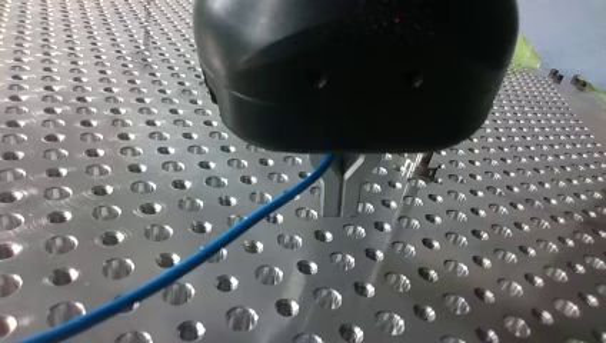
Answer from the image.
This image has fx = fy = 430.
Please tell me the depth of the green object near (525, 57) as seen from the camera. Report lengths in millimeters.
about 647mm
